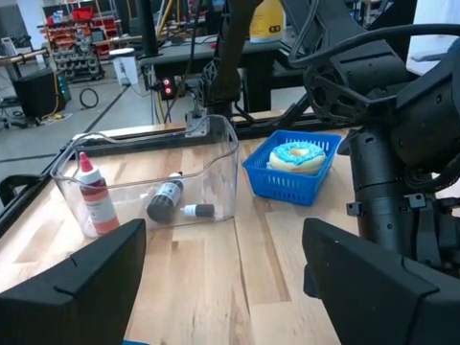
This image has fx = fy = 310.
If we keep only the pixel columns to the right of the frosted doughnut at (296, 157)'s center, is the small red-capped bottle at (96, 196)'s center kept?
No.

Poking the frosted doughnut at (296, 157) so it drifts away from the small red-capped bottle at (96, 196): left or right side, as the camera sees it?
Left.

